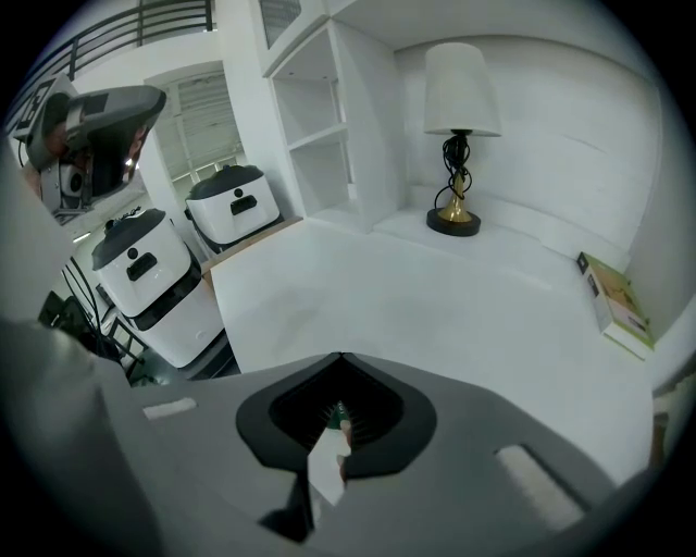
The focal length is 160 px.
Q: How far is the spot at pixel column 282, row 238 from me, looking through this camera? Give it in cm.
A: 47.8
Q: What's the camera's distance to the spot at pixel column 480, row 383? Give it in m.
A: 0.121
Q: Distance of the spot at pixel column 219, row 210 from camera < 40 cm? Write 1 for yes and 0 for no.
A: 0
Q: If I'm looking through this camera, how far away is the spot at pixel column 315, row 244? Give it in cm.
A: 40.5
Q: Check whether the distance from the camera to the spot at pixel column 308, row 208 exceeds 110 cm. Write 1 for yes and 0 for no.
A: 0
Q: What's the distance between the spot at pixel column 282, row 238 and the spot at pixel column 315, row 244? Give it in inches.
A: 5.6
